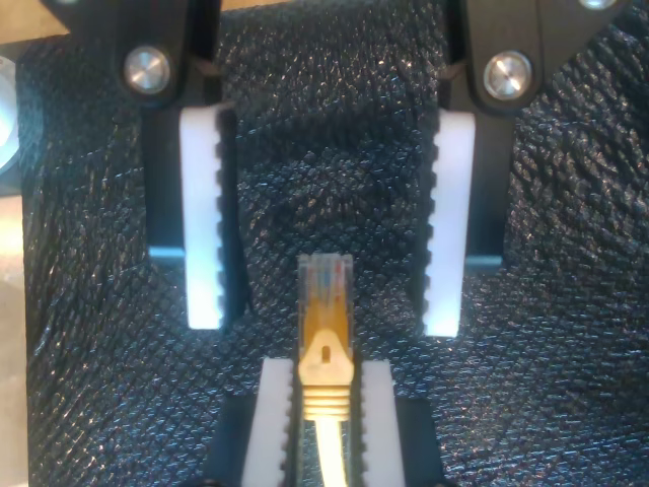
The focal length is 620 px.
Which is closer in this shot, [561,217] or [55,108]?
[561,217]

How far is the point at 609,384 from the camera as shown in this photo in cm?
39.4

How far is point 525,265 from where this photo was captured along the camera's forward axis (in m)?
0.410

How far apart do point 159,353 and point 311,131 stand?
0.609 feet

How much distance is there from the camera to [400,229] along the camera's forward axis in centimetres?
41.9

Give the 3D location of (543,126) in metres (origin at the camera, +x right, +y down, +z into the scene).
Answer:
(0.142, -0.077, 0.419)

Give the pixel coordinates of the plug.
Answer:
(326, 288)

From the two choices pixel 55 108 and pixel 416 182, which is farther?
pixel 55 108

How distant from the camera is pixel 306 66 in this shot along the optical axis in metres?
0.443

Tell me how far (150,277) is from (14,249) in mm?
103

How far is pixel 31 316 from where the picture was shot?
0.435 m

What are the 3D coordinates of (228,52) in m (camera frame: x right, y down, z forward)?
(-0.075, -0.137, 0.450)

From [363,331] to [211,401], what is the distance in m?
0.112

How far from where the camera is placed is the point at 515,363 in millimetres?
402

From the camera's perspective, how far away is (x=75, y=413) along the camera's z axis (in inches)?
16.64

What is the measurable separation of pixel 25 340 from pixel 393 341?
0.836 feet

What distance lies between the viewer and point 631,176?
411 mm
